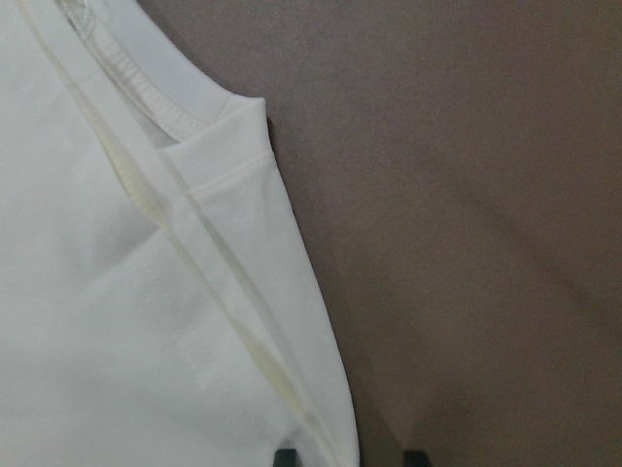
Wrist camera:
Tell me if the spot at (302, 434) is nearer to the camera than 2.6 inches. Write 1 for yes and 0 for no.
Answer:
0
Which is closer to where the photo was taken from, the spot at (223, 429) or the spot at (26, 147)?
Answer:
the spot at (223, 429)
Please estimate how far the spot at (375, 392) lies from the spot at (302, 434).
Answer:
1.1 inches
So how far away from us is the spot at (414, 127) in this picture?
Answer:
6.8 inches
